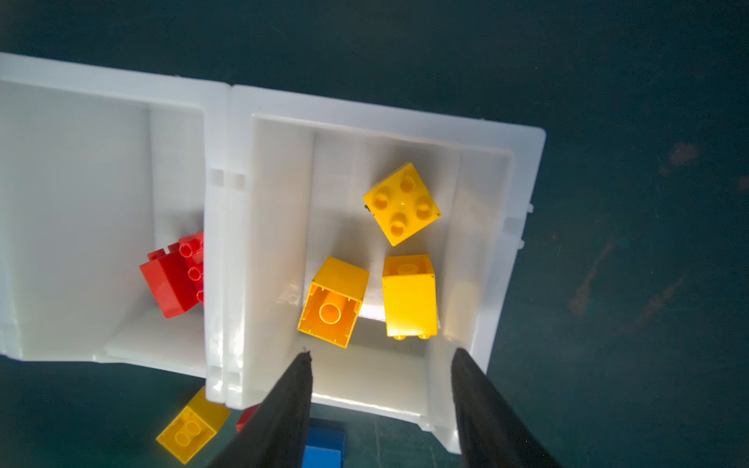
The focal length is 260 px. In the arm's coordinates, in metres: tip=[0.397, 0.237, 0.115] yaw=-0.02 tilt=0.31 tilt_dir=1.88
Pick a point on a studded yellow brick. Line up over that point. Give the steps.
Studded yellow brick: pixel (401, 204)
Spot straight below the gripper: (383, 285)
Gap right in the picture ≈ 0.010 m
Gap up in the picture ≈ 0.048 m
Picture right, in the arm's axes = (cos(yaw), sin(yaw)) = (cos(-0.02), sin(-0.02)) = (1.000, -0.020)
Picture up, in the arm's axes = (-sin(yaw), cos(yaw)) = (0.020, 1.000)
Move = gap right × picture right + gap up × picture up = 0.010 × (1.000, -0.020) + 0.048 × (0.020, 1.000) = (0.011, 0.048) m
New position = tip + move = (0.397, 0.237) + (0.011, 0.048) = (0.408, 0.285) m
Length of the move = √(0.011² + 0.048²) = 0.049 m
Already lined up (within 0.02 m)? 0.049 ≥ 0.02, so no
